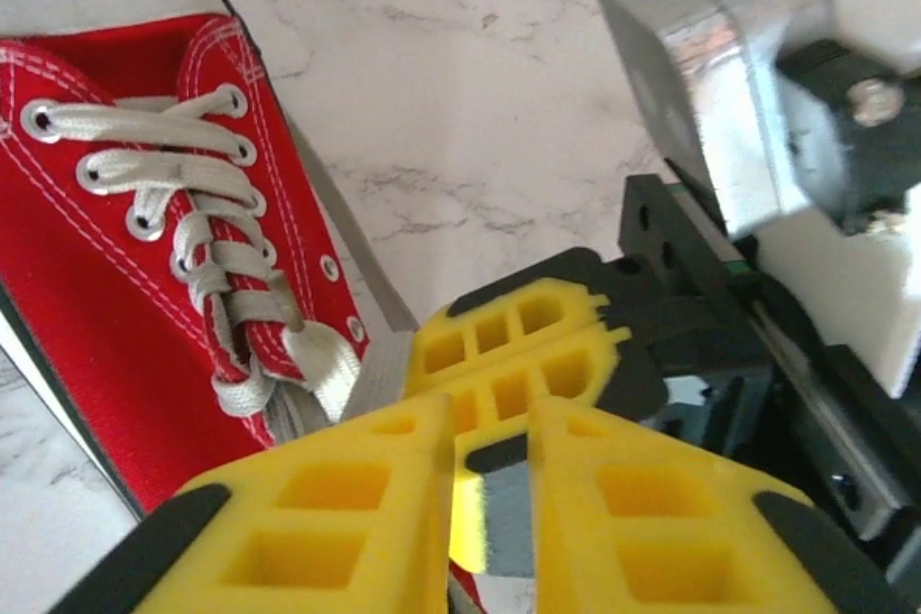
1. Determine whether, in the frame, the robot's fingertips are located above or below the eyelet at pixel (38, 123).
below
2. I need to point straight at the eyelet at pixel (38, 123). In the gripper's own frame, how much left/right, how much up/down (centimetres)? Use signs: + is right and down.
(-11.0, -2.5)
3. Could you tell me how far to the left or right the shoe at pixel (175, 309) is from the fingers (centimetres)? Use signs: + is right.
-7.9
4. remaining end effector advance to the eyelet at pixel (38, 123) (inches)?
2.7
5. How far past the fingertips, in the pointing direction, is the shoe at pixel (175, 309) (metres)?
0.051
